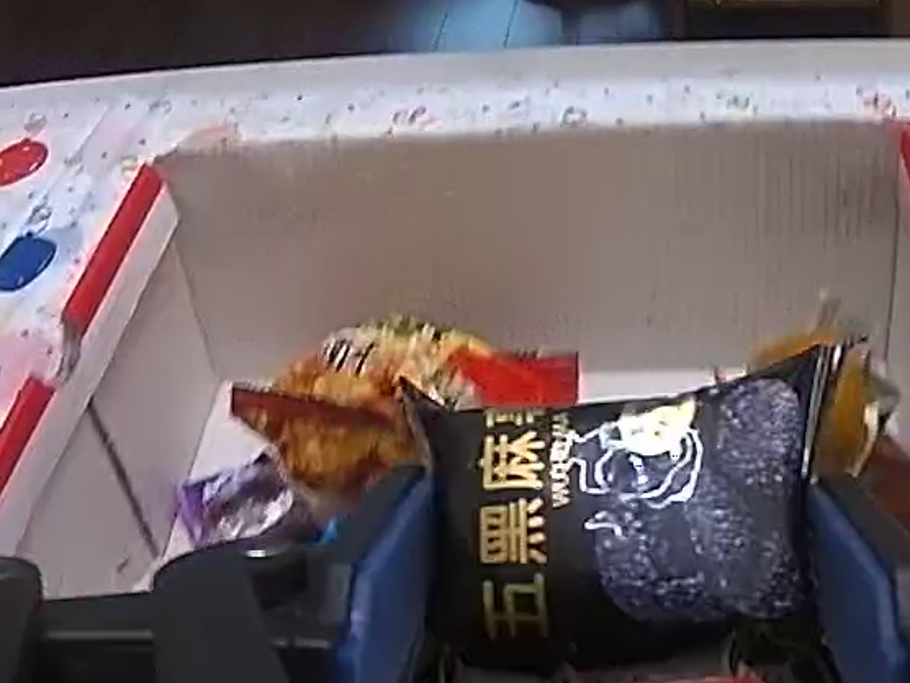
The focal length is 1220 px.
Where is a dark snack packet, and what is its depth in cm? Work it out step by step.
Position in the image: (647, 526)
Edge pixels: (621, 402), (647, 661)
Size in the image = sqrt((647 - 621)^2 + (661 - 402)^2) = 260 px
True size: about 3.0 cm
Depth = focal length * true size / size in the image = 1220 * 3.0 / 260 = 14.1 cm
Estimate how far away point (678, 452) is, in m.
0.138
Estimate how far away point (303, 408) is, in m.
0.372
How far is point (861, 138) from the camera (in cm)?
41.2
